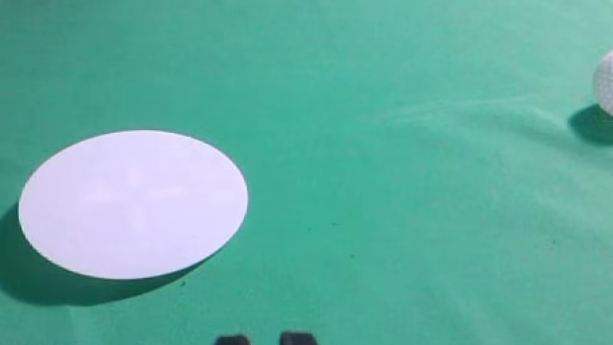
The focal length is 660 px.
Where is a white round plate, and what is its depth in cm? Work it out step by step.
Location: (128, 206)
Opposite edges: (19, 204), (247, 204)
Size in pixels = 247 - 19 = 228 px
Actual size: about 11.8 cm
Depth = focal length * actual size / size in pixels = 660 * 11.8 / 228 = 34.2 cm
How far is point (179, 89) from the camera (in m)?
0.45
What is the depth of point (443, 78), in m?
0.42
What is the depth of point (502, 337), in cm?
26.8
